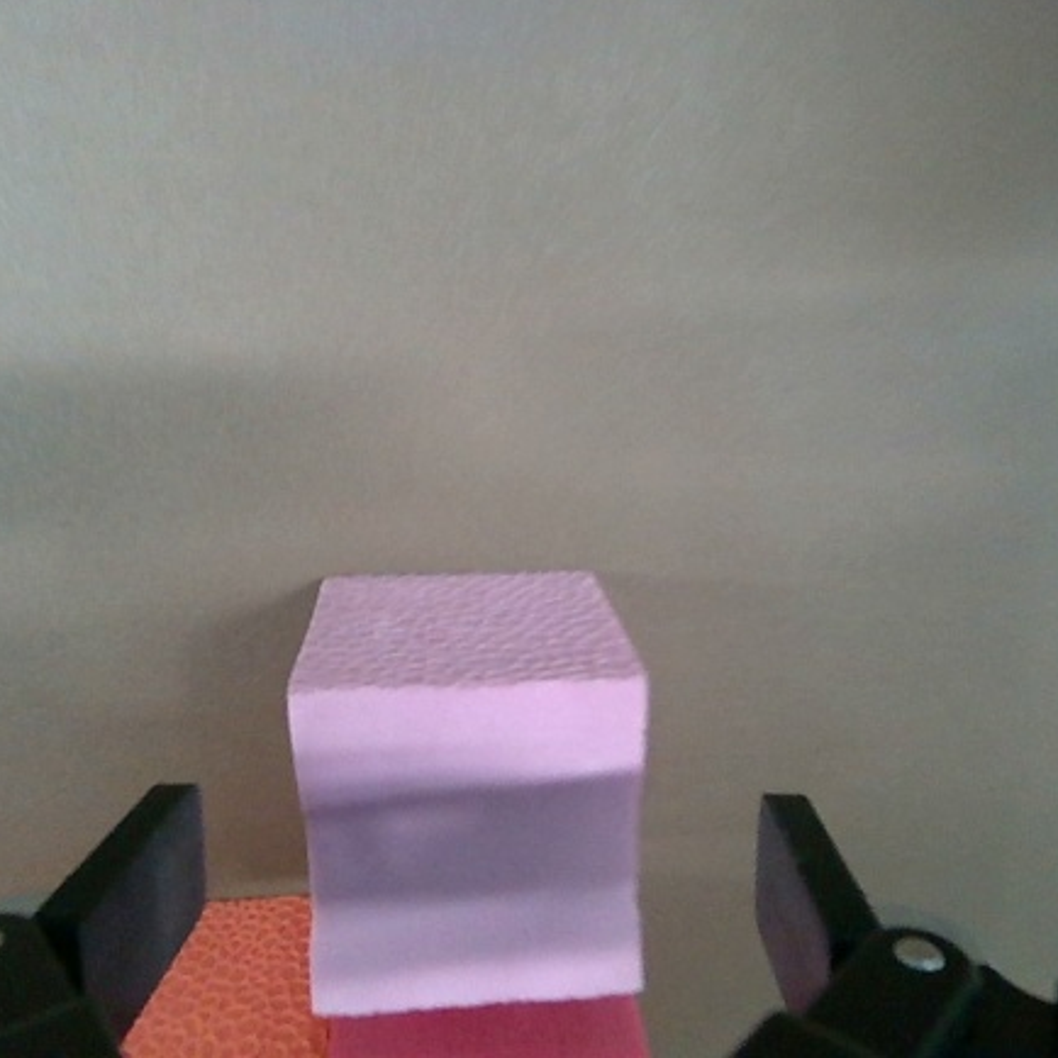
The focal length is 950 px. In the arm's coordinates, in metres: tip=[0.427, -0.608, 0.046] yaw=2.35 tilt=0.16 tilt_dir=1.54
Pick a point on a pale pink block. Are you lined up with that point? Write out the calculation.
Pale pink block: at (466, 778)
Where the gripper would land: (482, 841)
Offset right in the image ≈ -0.002 m
Offset up in the image ≈ 0.014 m
Image right, in the arm's axes = (cos(yaw), sin(yaw)) = (cos(2.35), sin(2.35)) = (-0.703, 0.711)
Image up, in the arm's axes = (-sin(yaw), cos(yaw)) = (-0.711, -0.703)
Move = offset right × image right + offset up × image up = -0.002 × (-0.703, 0.711) + 0.014 × (-0.711, -0.703) = (-0.009, -0.011) m
New position = tip + move = (0.427, -0.608) + (-0.009, -0.011) = (0.418, -0.619) m
Distance to move = √((-0.009)² + (-0.011)²) = 0.014 m
Lined up (within 0.02 m)? 0.014 < 0.02, so yes
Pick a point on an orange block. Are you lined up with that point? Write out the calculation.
Orange block: at (220, 998)
Where the gripper would land: (482, 841)
Offset right in the image ≈ -0.053 m
Offset up in the image ≈ -0.047 m
Image right, in the arm's axes = (cos(yaw), sin(yaw)) = (cos(2.35), sin(2.35)) = (-0.703, 0.711)
Image up, in the arm's axes = (-sin(yaw), cos(yaw)) = (-0.711, -0.703)
Move = offset right × image right + offset up × image up = -0.053 × (-0.703, 0.711) + (-0.047) × (-0.711, -0.703) = (0.071, -0.005) m
New position = tip + move = (0.427, -0.608) + (0.071, -0.005) = (0.498, -0.613) m
Distance to move = √(0.071² + (-0.005)²) = 0.071 m
Lined up (within 0.02 m)? 0.071 ≥ 0.02, so no
